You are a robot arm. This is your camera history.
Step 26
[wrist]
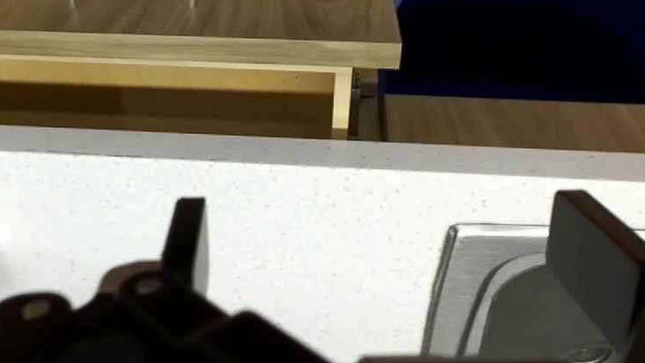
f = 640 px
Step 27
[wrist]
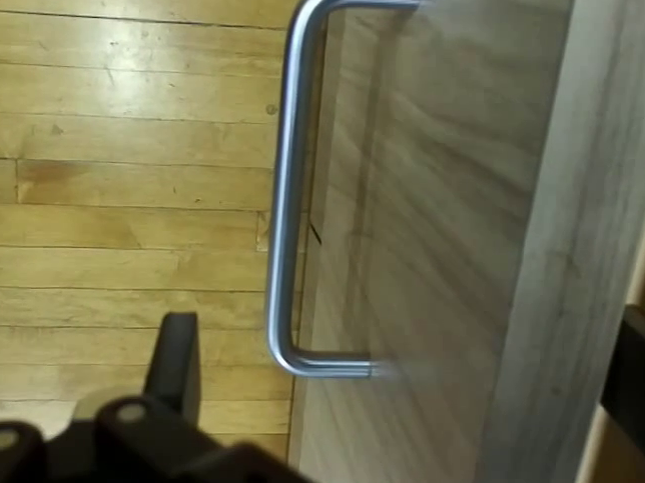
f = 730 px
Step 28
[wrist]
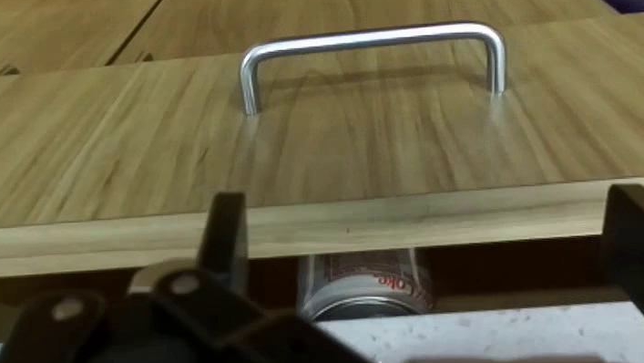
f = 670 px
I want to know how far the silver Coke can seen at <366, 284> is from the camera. About 250 mm.
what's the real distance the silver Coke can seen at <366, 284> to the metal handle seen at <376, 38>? About 92 mm.
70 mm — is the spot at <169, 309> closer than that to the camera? No.
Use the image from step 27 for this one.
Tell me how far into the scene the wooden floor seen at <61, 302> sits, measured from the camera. About 1009 mm.
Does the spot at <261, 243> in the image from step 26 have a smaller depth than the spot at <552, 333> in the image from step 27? No.
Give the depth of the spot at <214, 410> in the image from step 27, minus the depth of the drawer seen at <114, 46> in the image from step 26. 635 mm.
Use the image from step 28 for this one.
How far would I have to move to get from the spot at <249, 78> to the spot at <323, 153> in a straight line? About 53 mm.
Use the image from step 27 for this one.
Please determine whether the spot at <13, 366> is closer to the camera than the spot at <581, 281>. No.
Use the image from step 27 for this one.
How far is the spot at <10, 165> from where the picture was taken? About 938 mm.
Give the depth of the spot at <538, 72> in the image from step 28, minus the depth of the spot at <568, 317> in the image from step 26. -234 mm.
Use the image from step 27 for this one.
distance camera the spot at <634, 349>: About 148 mm.
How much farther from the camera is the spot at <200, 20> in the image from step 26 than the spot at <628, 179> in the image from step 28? 276 mm.
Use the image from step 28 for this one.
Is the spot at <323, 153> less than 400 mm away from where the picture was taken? Yes.
